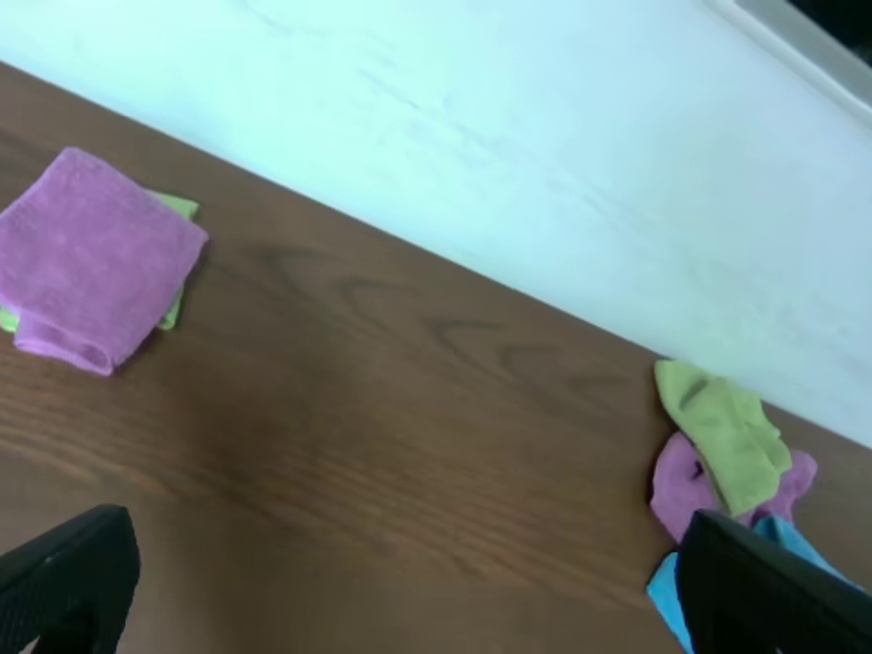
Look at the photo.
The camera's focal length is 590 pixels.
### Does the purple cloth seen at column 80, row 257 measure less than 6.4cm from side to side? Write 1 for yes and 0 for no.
0

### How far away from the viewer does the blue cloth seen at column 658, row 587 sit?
61.5cm

